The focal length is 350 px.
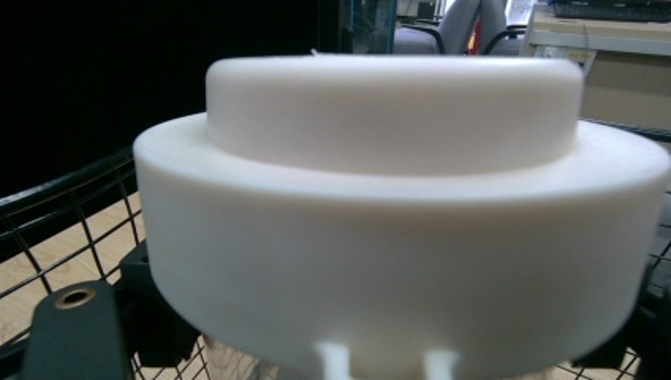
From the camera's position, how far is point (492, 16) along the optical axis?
307.6cm

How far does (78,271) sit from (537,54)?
134.9cm

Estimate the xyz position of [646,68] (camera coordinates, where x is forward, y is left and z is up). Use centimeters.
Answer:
(107.2, -97.6, 37.8)

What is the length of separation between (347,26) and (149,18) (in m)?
0.62

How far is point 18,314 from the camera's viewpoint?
24.0cm

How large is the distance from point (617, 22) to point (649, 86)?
10.80 inches

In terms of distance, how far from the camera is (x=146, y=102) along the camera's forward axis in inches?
41.46

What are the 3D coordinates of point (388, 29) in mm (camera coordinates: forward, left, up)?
(1645, -257, 769)

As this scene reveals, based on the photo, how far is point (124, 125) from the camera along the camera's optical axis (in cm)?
100.8

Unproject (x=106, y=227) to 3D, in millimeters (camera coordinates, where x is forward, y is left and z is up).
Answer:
(323, 216, -36)

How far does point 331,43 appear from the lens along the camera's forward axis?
116.2cm

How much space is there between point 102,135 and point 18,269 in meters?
0.82

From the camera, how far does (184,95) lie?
1.17m

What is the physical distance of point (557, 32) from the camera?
1.10 metres

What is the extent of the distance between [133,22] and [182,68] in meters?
0.20

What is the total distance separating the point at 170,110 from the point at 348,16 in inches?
27.25

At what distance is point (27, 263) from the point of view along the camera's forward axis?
0.28m

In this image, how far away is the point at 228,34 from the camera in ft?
3.90
